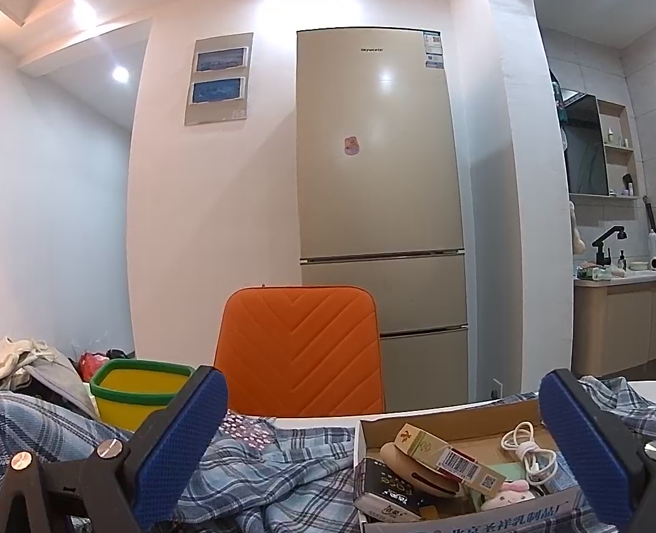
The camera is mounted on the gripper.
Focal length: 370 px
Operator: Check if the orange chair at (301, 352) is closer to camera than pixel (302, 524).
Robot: No.
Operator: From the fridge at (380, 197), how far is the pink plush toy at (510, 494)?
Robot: 98.0 cm.
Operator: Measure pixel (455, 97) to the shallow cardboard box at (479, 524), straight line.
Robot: 181.8 cm.
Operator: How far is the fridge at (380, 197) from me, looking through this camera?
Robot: 112.6 cm.
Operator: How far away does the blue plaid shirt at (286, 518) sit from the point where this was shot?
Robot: 27.2 cm.
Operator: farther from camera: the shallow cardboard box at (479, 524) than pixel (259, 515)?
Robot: No.
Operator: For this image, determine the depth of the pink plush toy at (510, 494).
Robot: 23.1 cm.
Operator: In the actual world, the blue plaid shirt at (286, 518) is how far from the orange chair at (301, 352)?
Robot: 45.6 cm.
